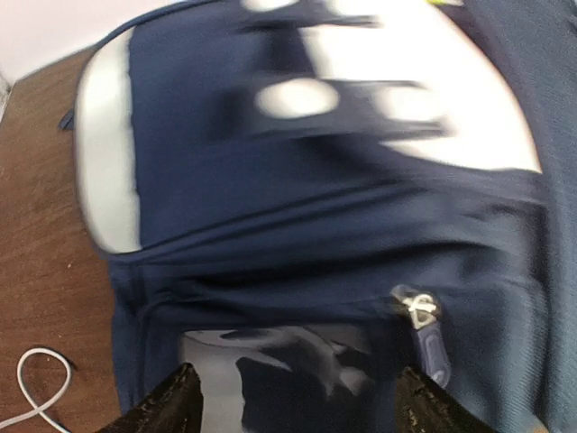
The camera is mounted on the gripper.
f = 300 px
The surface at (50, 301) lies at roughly 20.5cm from the camera.
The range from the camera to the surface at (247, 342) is 19.5cm.
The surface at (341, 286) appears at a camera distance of 19.6cm.
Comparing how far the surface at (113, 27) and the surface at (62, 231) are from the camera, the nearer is the surface at (62, 231).
